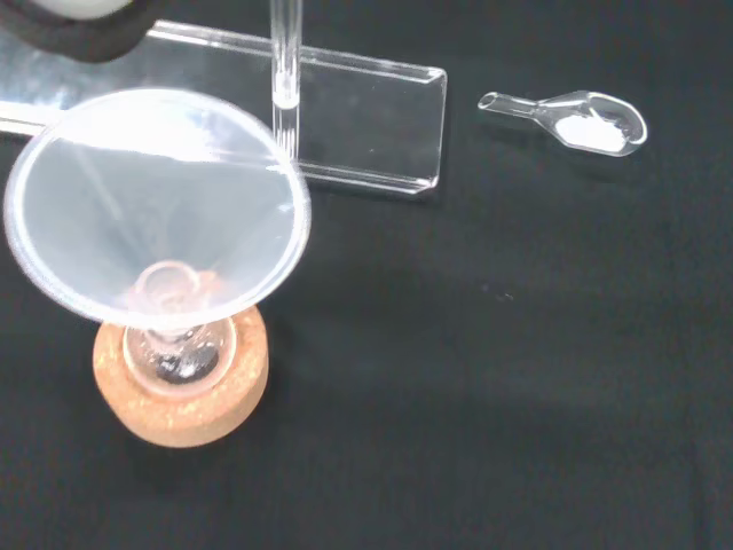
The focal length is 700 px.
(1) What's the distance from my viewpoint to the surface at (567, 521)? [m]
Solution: 0.35 meters
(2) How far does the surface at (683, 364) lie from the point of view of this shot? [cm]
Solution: 39 centimeters
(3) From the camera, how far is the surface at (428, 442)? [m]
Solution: 0.36 meters
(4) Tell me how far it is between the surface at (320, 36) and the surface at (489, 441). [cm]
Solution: 30 centimeters
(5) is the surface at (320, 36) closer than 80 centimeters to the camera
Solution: yes
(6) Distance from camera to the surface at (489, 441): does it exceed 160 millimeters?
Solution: yes
